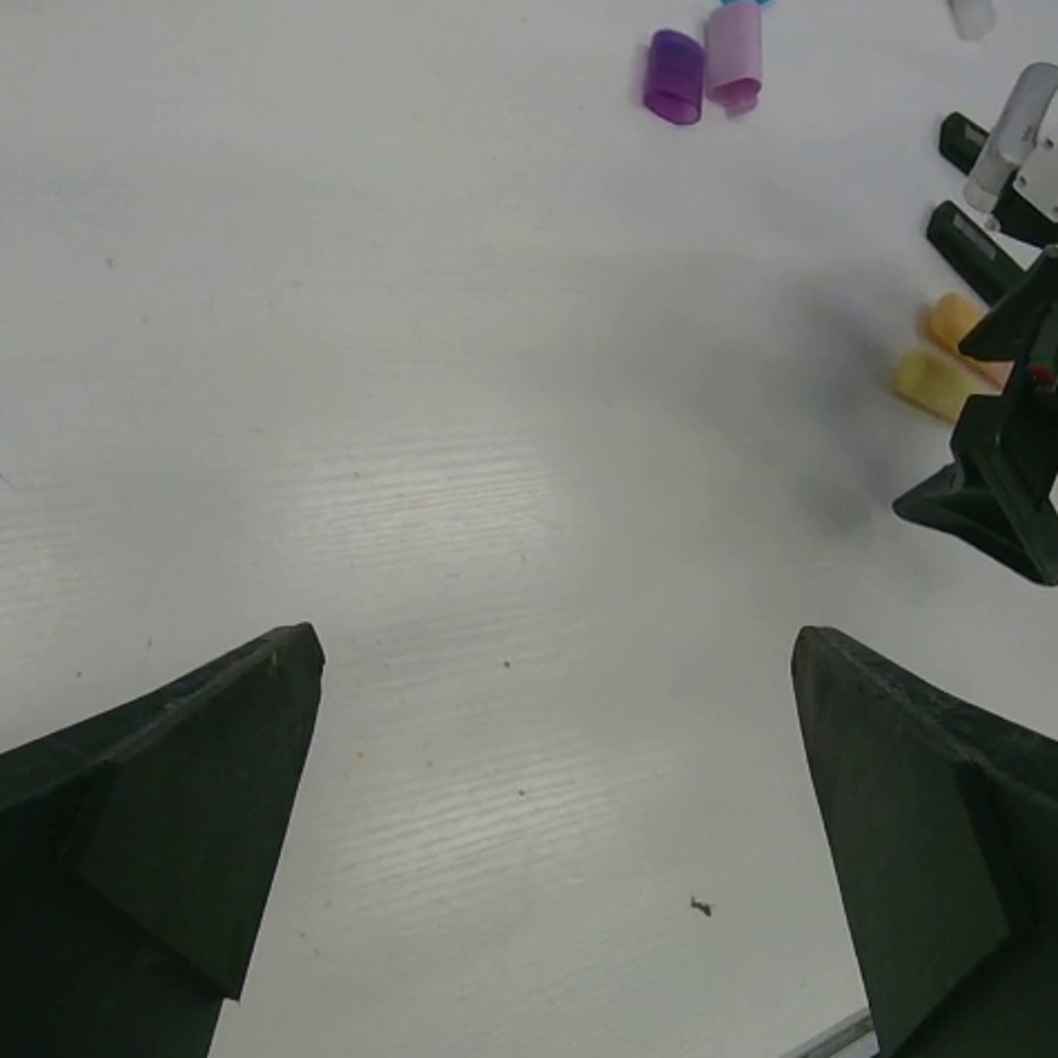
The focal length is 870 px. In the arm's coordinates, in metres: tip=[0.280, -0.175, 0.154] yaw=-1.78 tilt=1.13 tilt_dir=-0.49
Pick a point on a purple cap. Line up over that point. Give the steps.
Purple cap: at (676, 56)
Going straight down, the gripper lands at: (335, 667)
Offset right in the image ≈ 0.122 m
Offset up in the image ≈ 0.250 m
Image right, in the arm's axes = (cos(yaw), sin(yaw)) = (cos(-1.78), sin(-1.78)) = (-0.208, -0.978)
Image up, in the arm's axes = (-sin(yaw), cos(yaw)) = (0.978, -0.208)
Move = offset right · image right + offset up · image up = 0.122 · (-0.208, -0.978) + 0.250 · (0.978, -0.208) = (0.219, -0.171) m
Goal = tip + move = (0.280, -0.175) + (0.219, -0.171) = (0.499, -0.346) m
Length of the move = √(0.219² + (-0.171)²) = 0.278 m
Lined up to begin with (within 0.02 m)? 0.278 ≥ 0.02, so no
